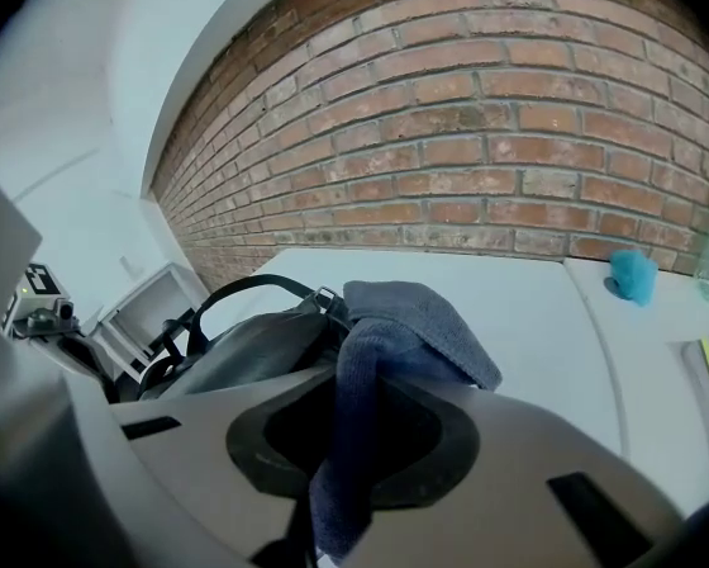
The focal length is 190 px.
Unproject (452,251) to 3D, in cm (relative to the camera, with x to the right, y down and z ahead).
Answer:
(22.5, -7.2, 40.3)

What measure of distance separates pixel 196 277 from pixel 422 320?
2.514m

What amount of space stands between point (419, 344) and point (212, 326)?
0.480 m

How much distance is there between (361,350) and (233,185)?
0.824 metres

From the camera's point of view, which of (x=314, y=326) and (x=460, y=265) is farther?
(x=460, y=265)

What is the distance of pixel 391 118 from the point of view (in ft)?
0.949

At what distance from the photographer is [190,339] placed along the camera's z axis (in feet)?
0.909

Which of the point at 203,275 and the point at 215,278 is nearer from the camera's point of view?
the point at 215,278

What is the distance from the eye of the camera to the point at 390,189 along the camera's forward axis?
0.384 m

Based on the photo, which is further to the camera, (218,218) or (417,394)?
(218,218)

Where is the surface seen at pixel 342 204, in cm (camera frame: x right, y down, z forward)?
(-3.1, -20.4, 46.4)

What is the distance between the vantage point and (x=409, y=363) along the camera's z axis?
101 millimetres

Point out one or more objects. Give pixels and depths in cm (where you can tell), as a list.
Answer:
- backpack (244, 345)
- cloth (409, 327): 10.4 cm

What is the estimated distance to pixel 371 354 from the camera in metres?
0.096

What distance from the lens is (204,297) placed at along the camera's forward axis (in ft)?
6.291

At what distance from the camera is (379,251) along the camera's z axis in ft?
1.600

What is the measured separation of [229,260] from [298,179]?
84.7 centimetres

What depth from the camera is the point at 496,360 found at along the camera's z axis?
0.199 meters
